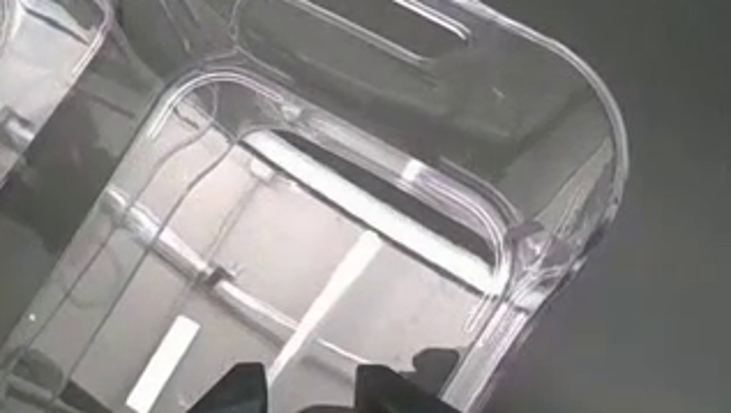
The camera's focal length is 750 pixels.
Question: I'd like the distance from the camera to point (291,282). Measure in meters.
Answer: 0.272 m.

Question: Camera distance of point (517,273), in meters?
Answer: 0.265 m.

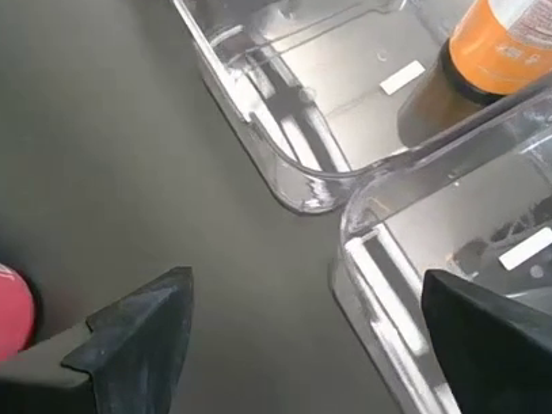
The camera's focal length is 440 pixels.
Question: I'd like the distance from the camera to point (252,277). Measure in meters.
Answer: 0.273 m.

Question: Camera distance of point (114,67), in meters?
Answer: 0.307 m.

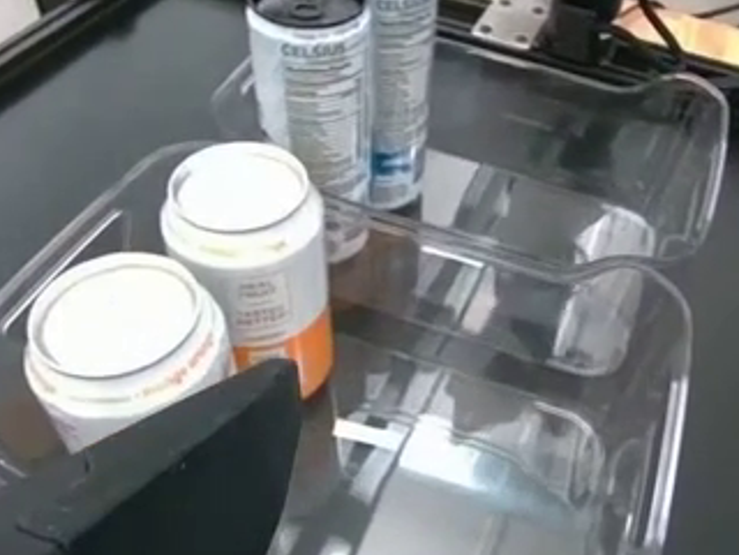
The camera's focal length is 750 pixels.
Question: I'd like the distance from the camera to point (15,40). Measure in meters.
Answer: 0.608 m.

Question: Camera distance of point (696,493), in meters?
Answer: 0.356 m.

